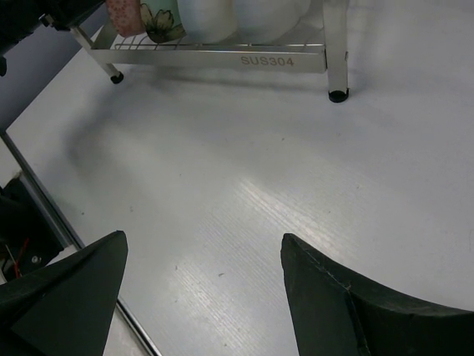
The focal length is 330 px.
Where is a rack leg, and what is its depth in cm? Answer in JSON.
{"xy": [334, 12], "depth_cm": 29.7}
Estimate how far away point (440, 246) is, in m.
0.298
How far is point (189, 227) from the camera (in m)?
0.409
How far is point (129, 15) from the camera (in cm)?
42.6
